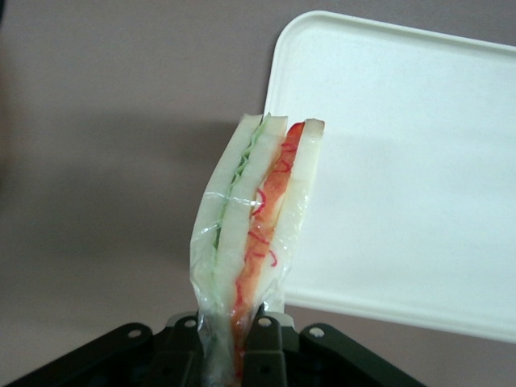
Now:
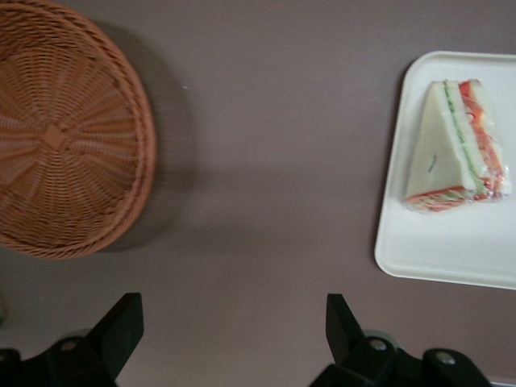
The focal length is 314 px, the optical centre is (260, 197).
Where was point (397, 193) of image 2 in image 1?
hidden
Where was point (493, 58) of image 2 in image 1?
[390, 32]
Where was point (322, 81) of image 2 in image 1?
[168, 39]
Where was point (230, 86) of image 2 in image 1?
[40, 34]
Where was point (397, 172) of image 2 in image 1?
hidden
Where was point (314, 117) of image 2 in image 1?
[158, 90]
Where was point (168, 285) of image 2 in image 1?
out of view
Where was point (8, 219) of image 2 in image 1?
out of view
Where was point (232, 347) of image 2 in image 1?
hidden
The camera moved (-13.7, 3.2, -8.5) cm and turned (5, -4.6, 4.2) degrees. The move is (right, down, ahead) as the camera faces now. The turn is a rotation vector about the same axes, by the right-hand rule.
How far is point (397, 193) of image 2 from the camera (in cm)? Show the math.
In image 1: hidden, so can't triangulate
Estimated depth ≈ 38.0 cm
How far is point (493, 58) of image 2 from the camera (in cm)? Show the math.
In image 1: (390, 32)
Lens distortion: small
With the camera's turn undone = (390, 32) rotated by (-5, 4.6, -4.2) degrees = (403, 51)
Disparity in x = 403 - 493 = -90 px
Pixels from centre = 403 - 260 = 143 px
Depth = (focal length · move right - pixels from centre · move ahead) / disparity = (314 · (-13.7) - 143 · (-8.5)) / (-90) = (-4301.8 - (-1215.5)) / (-90) = -3086.3 / (-90) = 34.3 cm
